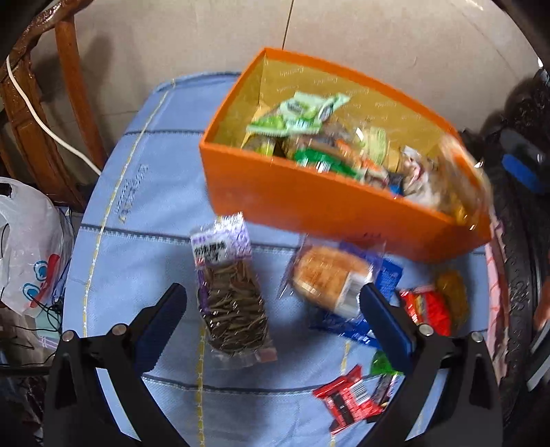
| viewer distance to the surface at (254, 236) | 23 centimetres. |
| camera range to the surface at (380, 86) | 23 centimetres. |
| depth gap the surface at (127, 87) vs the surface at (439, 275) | 7 centimetres. |
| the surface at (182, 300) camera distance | 10 centimetres. |
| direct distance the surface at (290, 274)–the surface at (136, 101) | 50 centimetres. |
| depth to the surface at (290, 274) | 22 centimetres. |
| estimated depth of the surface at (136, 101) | 35 centimetres. |
